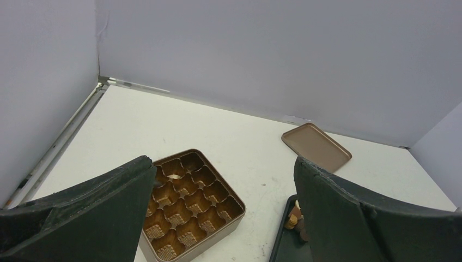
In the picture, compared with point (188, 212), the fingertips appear higher.
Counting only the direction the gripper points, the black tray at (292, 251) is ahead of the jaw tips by 3.5 centimetres.
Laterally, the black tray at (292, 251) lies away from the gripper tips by 13.1 centimetres right.
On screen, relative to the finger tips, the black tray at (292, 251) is lower.
